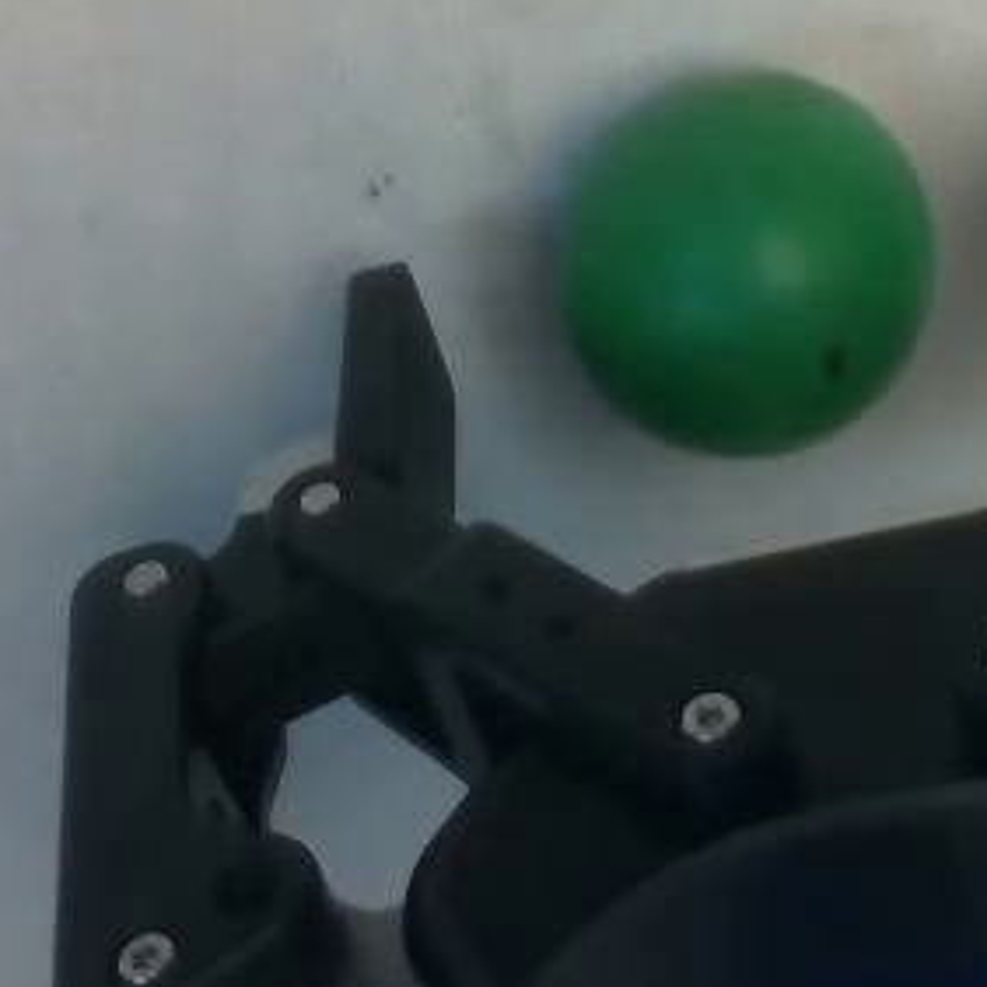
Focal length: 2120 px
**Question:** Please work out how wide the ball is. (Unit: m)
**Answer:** My estimate is 0.042 metres.

